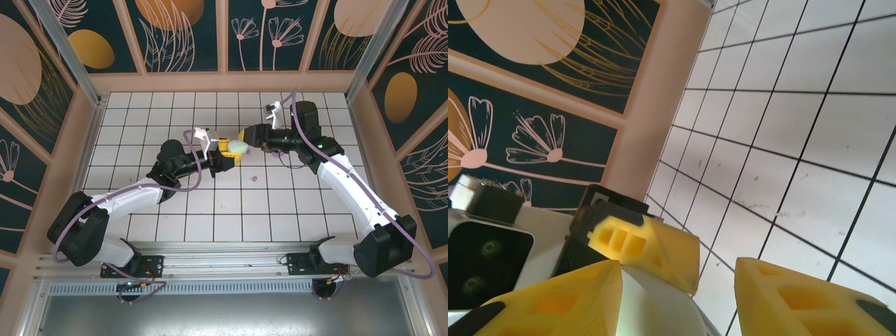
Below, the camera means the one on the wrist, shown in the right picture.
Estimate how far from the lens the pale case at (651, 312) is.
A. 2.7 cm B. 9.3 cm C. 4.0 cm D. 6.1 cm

B.

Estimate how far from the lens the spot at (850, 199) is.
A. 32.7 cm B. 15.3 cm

A.

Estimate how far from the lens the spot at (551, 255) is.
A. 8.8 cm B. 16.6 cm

B.

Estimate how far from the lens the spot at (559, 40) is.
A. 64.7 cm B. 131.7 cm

A.

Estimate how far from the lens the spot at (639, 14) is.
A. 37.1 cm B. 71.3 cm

B.

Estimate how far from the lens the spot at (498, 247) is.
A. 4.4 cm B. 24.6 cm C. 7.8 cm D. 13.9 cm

D.

